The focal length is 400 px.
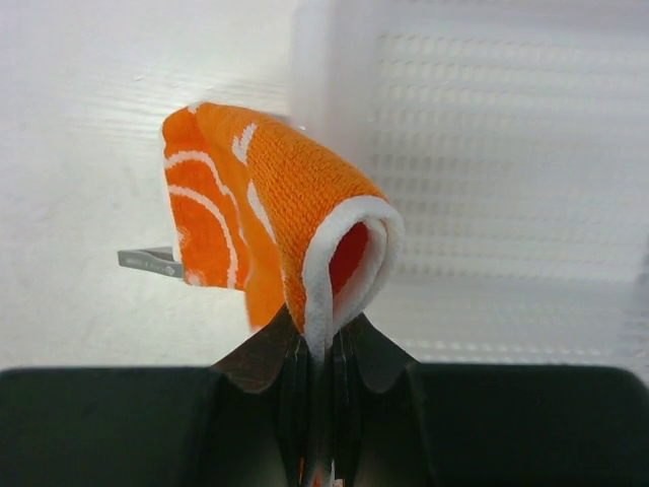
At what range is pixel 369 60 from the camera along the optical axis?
0.887ft

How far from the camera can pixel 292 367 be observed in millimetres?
76

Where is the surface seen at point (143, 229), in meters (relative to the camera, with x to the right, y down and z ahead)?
(-0.138, -0.010, 0.308)

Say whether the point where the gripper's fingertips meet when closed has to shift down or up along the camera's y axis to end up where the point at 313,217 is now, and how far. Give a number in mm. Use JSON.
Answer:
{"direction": "up", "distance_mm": 25}

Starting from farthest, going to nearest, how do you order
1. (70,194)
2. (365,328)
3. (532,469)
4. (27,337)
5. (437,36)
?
1. (27,337)
2. (70,194)
3. (437,36)
4. (365,328)
5. (532,469)

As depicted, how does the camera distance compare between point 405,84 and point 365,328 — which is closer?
point 365,328

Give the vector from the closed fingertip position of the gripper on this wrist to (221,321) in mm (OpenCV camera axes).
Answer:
(-80, 46, 179)

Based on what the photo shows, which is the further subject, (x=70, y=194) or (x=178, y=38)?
(x=70, y=194)

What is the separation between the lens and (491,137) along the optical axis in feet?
0.932

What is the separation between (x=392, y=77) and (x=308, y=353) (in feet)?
0.759

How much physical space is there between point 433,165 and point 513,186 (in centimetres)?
6.2

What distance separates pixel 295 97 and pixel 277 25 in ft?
0.157

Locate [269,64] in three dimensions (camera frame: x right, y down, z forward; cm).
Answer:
(-3.7, -12.3, 27.5)

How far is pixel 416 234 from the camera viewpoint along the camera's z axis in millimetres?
304

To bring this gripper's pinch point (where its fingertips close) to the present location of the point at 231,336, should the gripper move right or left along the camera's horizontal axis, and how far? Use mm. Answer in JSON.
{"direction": "left", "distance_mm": 72}

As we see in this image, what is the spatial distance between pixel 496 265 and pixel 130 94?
11.80 inches

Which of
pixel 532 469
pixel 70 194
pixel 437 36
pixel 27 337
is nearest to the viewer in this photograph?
pixel 532 469

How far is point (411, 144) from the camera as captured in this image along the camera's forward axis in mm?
286

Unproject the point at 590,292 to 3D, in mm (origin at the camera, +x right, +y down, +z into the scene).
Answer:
(216, 41, 318)

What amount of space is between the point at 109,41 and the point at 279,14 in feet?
0.389

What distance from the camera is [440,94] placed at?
0.276 meters

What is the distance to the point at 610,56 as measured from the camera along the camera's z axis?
269 millimetres

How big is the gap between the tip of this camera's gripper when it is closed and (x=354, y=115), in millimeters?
172

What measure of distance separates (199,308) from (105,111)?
0.536 feet

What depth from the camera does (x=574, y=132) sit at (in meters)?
0.283

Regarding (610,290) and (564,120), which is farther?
(610,290)

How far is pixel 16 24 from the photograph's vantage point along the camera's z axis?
0.268m
